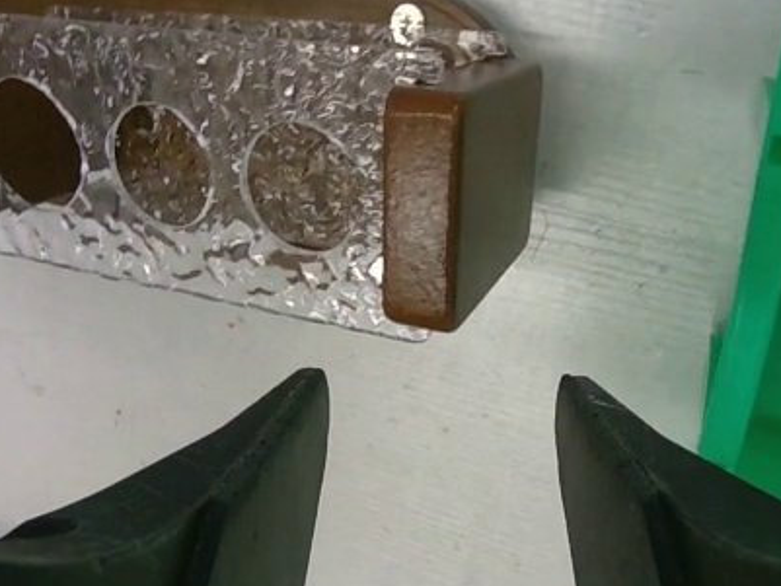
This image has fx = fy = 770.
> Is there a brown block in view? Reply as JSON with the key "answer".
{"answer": "yes"}
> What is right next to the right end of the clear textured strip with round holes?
A brown block
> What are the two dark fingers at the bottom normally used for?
Gripping and picking up objects
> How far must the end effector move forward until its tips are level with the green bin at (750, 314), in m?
Looks like 0.036 metres.
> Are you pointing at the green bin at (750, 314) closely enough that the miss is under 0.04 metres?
no
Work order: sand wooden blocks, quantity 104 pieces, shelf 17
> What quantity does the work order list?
The work order lists 104 pieces.
